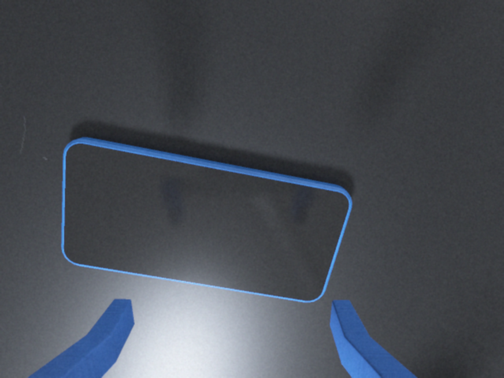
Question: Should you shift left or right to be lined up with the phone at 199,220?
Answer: left

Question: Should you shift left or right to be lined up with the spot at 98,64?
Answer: left

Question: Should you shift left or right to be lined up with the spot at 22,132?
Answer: left

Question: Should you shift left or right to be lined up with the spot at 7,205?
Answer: left

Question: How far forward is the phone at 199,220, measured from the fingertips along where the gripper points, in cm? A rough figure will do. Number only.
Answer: 5

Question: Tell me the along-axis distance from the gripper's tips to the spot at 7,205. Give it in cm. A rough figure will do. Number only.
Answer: 6

